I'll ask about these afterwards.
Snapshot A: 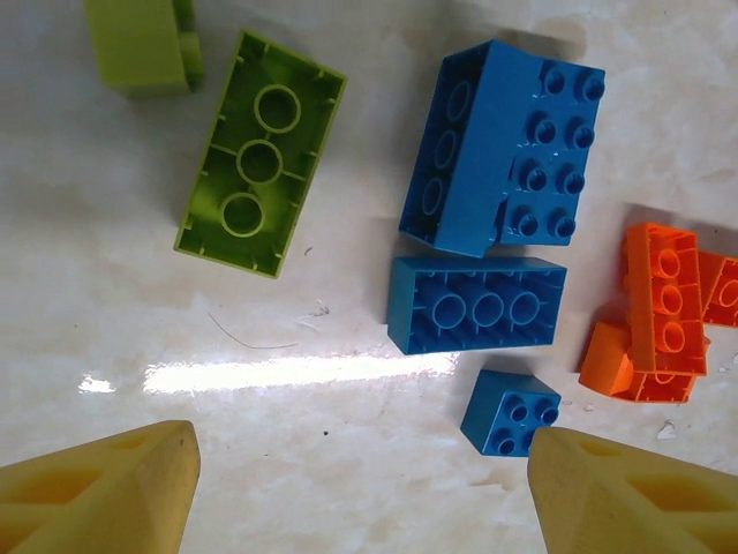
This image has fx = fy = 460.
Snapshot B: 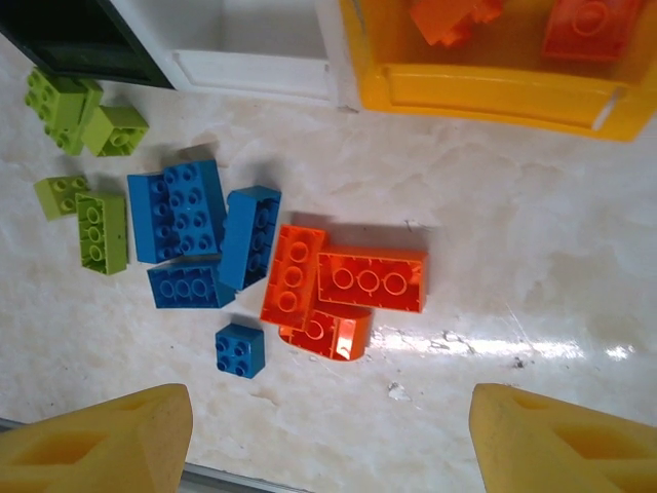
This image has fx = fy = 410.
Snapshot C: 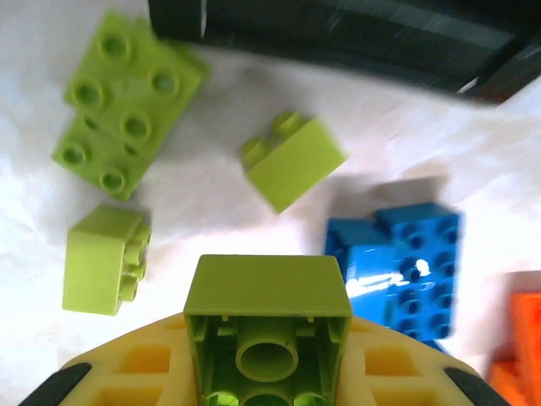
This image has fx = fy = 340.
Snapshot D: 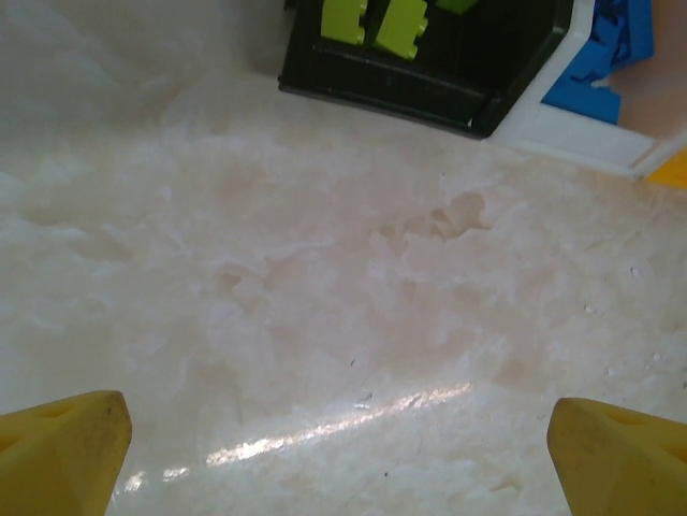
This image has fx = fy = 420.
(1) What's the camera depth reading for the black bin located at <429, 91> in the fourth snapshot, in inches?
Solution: 8.4 inches
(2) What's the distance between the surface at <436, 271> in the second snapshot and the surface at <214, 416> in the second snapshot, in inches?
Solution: 9.4 inches
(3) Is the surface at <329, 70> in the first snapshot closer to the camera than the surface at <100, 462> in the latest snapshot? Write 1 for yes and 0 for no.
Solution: 0
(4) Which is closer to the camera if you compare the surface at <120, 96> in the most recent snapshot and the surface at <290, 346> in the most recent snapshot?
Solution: the surface at <120, 96> in the most recent snapshot
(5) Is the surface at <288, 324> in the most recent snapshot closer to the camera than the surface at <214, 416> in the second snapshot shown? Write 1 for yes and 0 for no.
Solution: 1
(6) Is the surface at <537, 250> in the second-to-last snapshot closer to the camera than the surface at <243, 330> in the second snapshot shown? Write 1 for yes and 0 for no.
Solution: 1
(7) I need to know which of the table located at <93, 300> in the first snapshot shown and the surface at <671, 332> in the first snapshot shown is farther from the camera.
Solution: the surface at <671, 332> in the first snapshot shown
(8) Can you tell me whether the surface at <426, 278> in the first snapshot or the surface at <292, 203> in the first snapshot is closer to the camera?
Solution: the surface at <292, 203> in the first snapshot
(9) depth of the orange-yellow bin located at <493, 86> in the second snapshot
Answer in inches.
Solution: 6.6 inches
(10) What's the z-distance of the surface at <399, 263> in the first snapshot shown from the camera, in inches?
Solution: 6.5 inches
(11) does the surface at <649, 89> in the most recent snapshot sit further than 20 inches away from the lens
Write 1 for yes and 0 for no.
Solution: 0
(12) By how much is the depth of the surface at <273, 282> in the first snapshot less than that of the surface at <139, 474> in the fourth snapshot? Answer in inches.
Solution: 2.3 inches
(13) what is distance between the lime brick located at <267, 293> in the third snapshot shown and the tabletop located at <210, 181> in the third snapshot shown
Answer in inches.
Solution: 3.3 inches
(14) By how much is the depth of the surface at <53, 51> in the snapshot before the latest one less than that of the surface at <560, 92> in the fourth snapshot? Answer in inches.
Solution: 4.7 inches
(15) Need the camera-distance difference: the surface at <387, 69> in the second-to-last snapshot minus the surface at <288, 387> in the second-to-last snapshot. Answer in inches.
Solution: 1.2 inches
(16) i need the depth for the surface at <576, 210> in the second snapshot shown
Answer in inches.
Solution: 8.1 inches
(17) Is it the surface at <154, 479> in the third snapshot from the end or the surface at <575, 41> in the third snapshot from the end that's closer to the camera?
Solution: the surface at <154, 479> in the third snapshot from the end
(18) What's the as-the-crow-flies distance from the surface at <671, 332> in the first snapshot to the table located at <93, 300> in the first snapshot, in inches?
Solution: 8.9 inches
